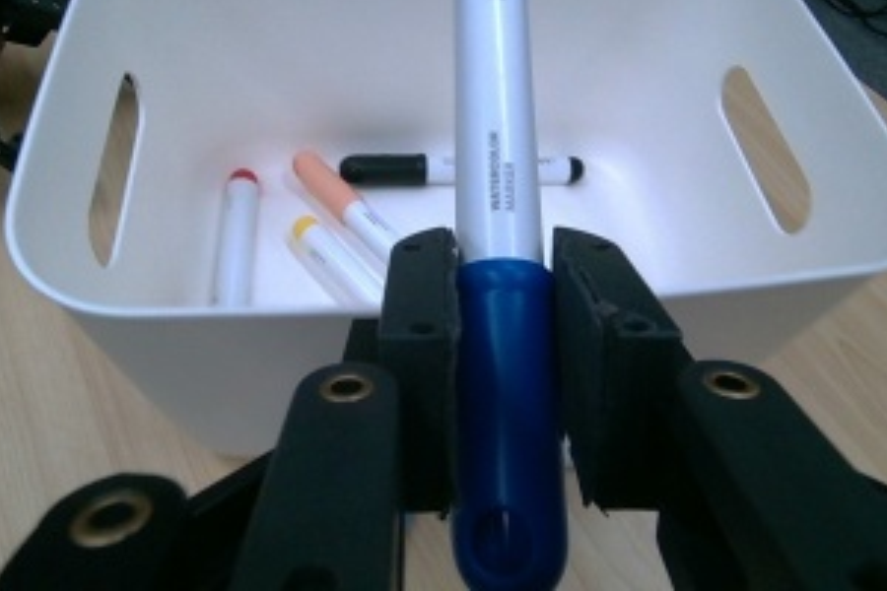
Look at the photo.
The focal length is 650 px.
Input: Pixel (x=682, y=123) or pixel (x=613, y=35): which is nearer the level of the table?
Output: pixel (x=682, y=123)
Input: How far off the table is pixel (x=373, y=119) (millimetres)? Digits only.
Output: 32
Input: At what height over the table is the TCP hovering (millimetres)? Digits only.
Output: 190
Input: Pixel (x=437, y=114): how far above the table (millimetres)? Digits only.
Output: 34
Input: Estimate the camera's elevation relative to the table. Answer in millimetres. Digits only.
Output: 286
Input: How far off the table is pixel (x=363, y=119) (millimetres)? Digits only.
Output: 32
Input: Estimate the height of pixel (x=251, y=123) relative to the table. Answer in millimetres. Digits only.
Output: 35
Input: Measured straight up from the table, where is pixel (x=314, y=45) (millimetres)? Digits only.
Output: 79
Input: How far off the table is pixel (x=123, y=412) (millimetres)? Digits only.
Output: 0
